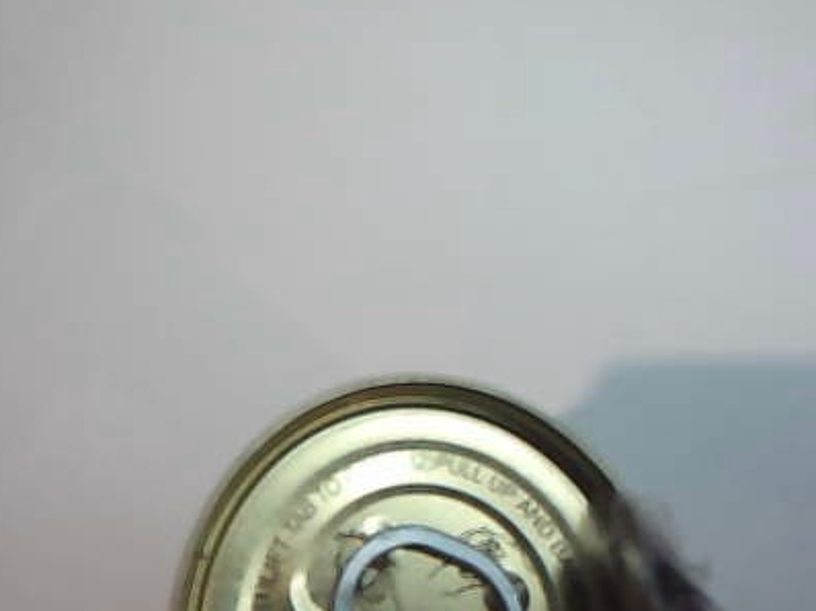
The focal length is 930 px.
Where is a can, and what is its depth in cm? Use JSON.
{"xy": [409, 530], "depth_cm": 10.7}
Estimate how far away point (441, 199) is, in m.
0.319
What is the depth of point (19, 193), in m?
0.388
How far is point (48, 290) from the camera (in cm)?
36.4
